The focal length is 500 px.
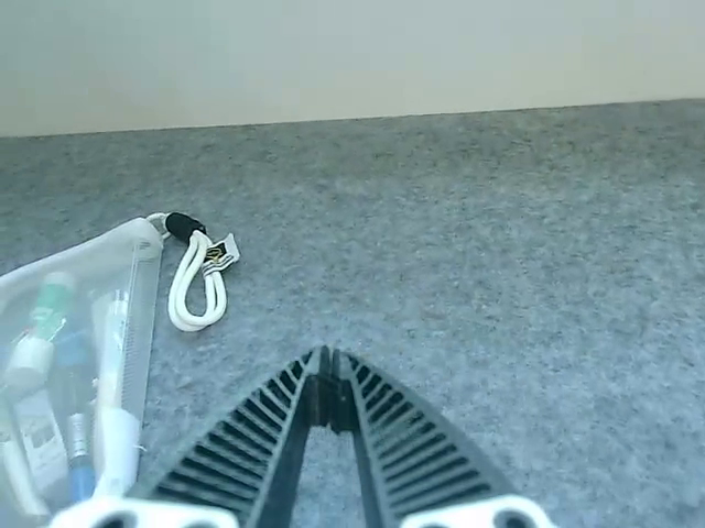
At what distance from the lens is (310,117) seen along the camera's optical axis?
46.6 centimetres

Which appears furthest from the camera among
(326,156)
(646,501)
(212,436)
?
(326,156)

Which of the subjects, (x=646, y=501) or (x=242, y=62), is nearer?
(x=646, y=501)

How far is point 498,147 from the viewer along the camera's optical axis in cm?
39.7

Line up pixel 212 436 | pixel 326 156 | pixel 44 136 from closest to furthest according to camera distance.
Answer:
1. pixel 212 436
2. pixel 326 156
3. pixel 44 136

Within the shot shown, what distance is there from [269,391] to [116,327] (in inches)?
8.79

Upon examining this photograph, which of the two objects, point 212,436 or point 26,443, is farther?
point 26,443

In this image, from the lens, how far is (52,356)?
290 mm

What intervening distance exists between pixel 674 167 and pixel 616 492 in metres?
0.240

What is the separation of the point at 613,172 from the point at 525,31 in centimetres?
13.3

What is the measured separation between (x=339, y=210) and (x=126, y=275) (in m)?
0.151

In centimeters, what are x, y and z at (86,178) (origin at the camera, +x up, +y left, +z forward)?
(7.7, 25.0, 44.6)

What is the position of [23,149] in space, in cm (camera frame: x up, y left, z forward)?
(11.9, 35.3, 51.2)

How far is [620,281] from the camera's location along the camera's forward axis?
0.895ft

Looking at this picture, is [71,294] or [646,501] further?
[71,294]

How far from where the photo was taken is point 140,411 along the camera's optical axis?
0.846 ft

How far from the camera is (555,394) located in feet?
0.750

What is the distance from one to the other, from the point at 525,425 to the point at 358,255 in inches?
5.91

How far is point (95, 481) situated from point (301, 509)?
0.334 ft

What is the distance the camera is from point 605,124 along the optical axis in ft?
1.292

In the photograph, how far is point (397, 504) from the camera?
0.081 metres

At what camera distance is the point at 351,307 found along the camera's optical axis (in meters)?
0.291

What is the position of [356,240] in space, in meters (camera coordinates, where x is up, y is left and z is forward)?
(0.017, 0.007, 0.337)
